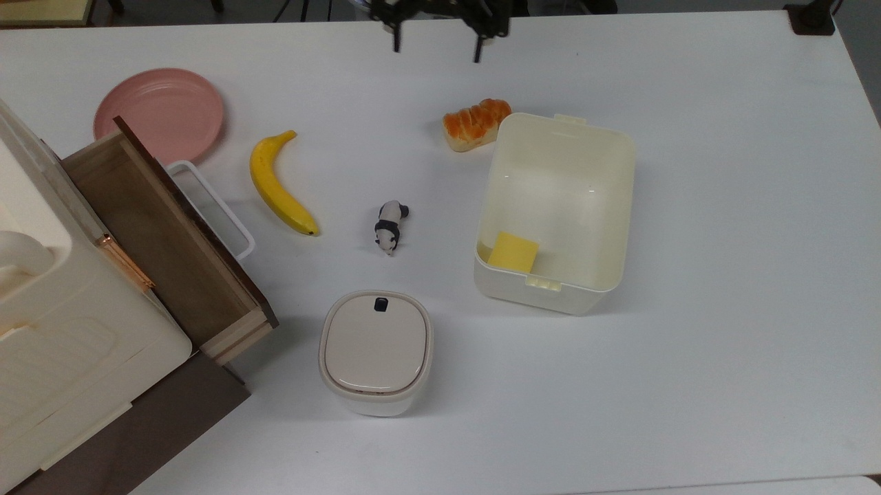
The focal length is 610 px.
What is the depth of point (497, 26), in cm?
64.9
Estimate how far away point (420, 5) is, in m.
0.630
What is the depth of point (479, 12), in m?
0.652
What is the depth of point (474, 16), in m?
0.643
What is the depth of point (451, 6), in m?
0.625
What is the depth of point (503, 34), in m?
0.658
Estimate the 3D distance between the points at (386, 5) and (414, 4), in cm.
4.6
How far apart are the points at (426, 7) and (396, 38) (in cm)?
5.7
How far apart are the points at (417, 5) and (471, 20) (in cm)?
5.8
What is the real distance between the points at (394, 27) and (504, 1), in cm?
12.6
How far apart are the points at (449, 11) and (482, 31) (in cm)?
4.3
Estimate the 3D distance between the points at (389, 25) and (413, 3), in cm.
4.7
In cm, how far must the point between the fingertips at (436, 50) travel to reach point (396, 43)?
4.8
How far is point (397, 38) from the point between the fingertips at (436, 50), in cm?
4.8
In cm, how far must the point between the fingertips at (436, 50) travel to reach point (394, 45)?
5.0
